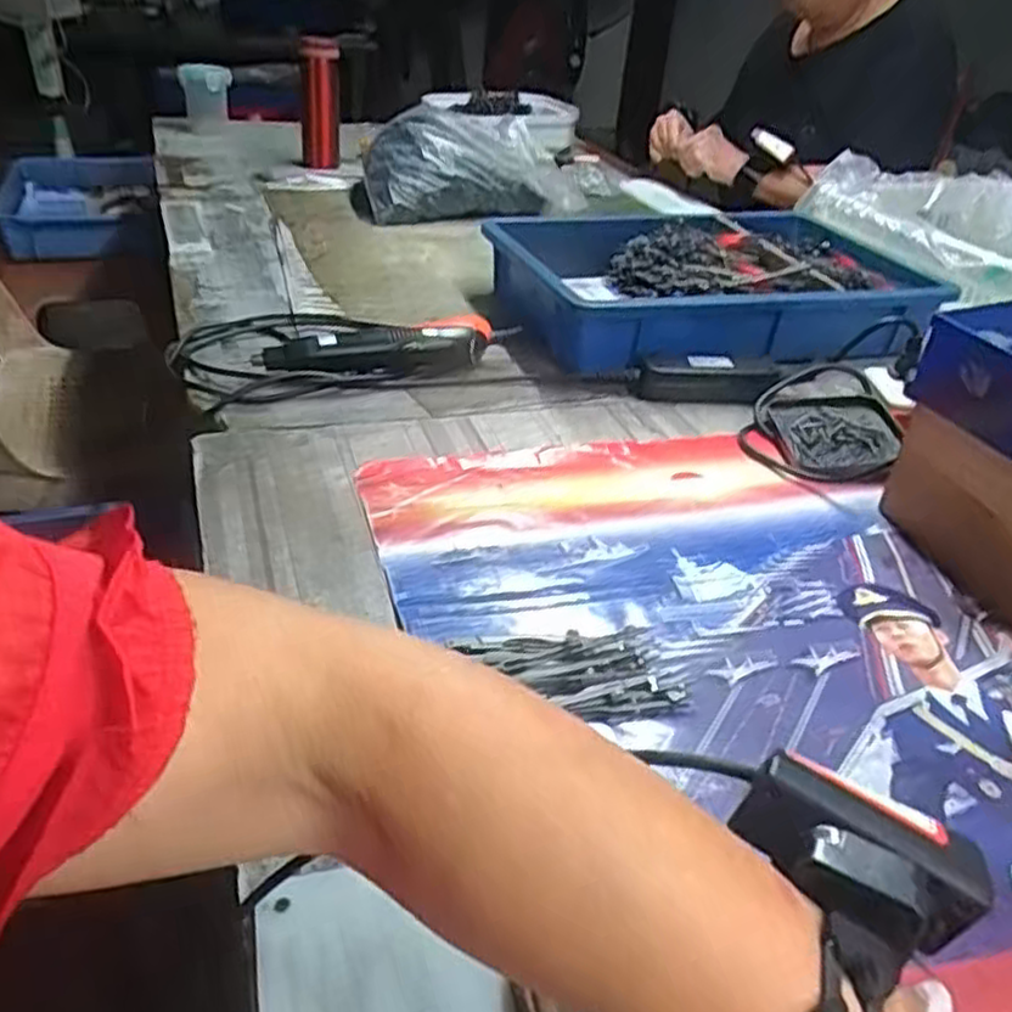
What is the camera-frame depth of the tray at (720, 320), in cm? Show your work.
Edge pixels: (495, 296), (955, 290)
Real size across the line of sight: about 49.2 cm
Size in the image = sqrt((955 - 495)^2 + (296 - 290)^2) = 460 px
Focal length: about 860 px
Depth = focal length * real size / size in the image = 860 * 49.2 / 460 = 92.0 cm
